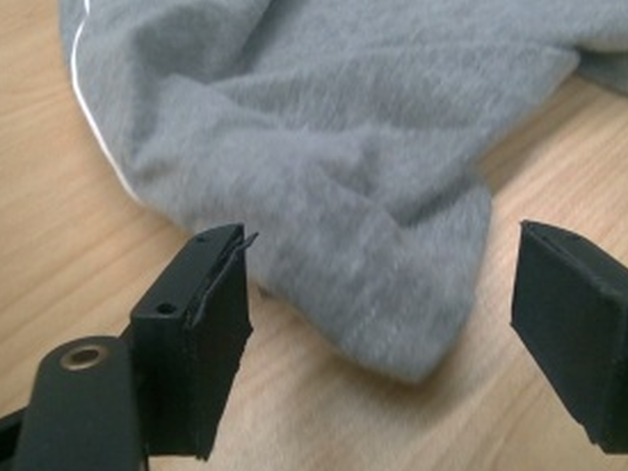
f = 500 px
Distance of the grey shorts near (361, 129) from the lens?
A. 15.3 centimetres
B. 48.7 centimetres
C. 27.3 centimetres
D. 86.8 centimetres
A.
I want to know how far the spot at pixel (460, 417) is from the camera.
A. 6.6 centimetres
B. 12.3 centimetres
B.
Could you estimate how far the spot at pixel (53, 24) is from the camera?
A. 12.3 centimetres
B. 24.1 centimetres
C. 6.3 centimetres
B.
